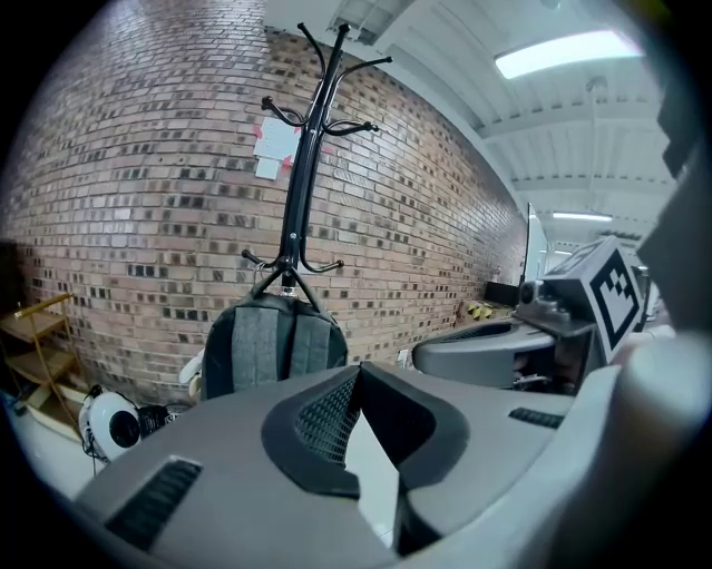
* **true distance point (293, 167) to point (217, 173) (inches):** 20
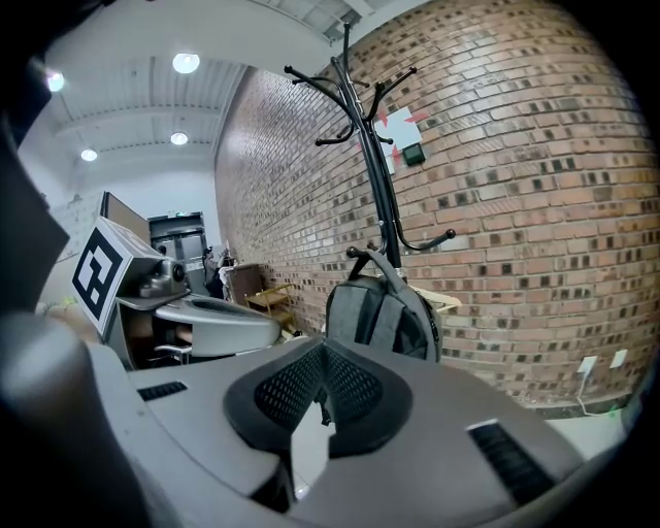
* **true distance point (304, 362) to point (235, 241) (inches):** 146
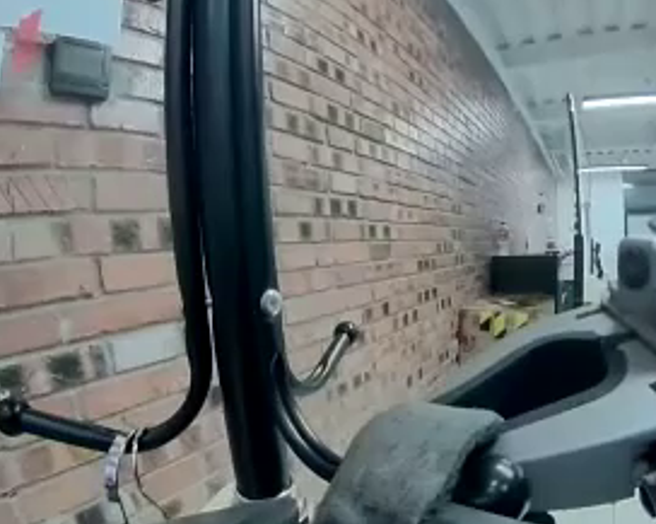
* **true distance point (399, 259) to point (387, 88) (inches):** 23
